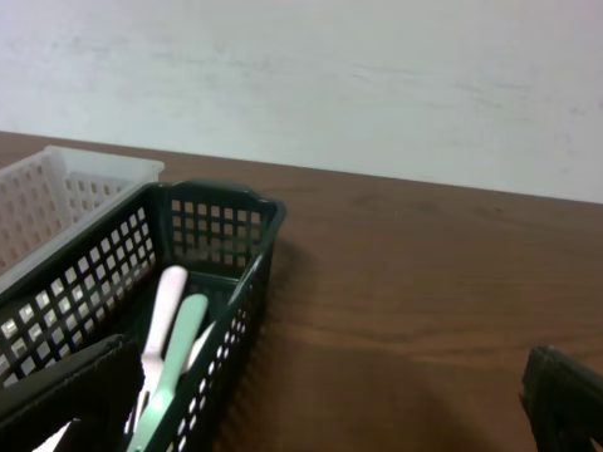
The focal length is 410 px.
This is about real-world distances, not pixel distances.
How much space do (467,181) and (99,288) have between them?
1.679 ft

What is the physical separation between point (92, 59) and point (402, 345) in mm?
580

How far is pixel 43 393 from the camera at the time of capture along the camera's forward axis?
0.073 meters

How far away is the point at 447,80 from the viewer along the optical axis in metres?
0.538

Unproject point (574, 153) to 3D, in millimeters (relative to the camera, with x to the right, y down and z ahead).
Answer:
(395, -104, 557)

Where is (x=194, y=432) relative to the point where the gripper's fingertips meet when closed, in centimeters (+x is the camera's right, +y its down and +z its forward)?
(-6.6, 8.2, 13.8)

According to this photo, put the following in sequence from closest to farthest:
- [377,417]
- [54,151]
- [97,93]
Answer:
[377,417], [54,151], [97,93]

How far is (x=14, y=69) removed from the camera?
63.5 centimetres

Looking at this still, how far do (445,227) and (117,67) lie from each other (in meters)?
0.514

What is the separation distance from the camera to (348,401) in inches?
11.23

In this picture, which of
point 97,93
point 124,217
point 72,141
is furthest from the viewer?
point 72,141

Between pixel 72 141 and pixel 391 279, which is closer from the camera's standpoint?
pixel 391 279

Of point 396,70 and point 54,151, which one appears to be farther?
point 396,70

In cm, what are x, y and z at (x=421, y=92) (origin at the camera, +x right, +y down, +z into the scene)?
(16.7, -18.5, 55.2)

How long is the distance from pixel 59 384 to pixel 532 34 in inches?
23.59

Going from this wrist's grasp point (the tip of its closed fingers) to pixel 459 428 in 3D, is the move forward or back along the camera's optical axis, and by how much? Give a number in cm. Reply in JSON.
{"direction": "forward", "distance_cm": 17.3}

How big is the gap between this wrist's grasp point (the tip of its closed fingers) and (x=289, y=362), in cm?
23.0

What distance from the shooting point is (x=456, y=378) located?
30.5 centimetres

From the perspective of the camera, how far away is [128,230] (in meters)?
0.349

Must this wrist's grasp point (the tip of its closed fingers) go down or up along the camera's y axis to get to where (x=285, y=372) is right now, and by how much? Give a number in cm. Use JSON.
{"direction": "down", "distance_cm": 7.5}

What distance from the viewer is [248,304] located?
0.964ft

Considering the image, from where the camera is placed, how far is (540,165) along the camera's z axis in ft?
1.885

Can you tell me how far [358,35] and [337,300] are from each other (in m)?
0.356

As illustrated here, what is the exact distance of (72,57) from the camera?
1.997 feet

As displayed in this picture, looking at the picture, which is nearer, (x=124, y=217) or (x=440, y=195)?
(x=124, y=217)

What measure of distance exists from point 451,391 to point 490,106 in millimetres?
411

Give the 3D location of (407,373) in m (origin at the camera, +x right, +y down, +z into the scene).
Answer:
(0.082, 0.113, 0.308)
